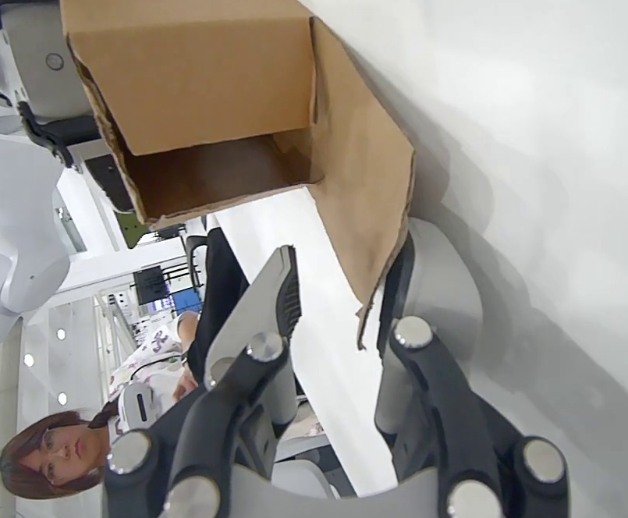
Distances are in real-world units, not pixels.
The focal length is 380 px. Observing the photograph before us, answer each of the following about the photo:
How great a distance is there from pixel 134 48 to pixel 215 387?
105mm

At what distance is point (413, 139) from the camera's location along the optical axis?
0.106 meters

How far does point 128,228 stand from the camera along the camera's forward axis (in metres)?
1.078

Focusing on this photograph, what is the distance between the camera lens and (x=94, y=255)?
5.850 metres

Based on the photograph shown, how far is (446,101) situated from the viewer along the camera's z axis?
89 millimetres

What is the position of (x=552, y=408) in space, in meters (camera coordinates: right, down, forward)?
(0.060, 0.038, 0.088)

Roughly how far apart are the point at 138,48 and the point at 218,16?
0.091 ft

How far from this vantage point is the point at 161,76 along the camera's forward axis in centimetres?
12.4

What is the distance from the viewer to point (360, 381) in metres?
0.226

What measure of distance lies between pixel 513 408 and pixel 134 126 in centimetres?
15.1

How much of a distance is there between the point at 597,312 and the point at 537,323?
17 millimetres

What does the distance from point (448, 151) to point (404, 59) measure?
0.029 metres

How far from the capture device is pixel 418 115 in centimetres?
10.0

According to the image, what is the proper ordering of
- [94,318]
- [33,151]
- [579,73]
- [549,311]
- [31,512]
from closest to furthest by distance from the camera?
[579,73]
[549,311]
[33,151]
[31,512]
[94,318]

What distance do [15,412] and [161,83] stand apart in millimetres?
6409

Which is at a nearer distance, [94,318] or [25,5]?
[25,5]

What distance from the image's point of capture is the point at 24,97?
19.8 centimetres

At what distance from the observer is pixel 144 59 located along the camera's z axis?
0.391 ft

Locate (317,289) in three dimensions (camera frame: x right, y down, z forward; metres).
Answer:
(0.001, 0.019, 0.245)

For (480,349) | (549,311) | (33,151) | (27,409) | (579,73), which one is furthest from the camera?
(27,409)

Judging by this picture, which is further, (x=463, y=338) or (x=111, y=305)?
(x=111, y=305)

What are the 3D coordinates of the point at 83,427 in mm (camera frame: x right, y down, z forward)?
(-597, 436, 1002)

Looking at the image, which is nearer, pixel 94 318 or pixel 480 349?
pixel 480 349
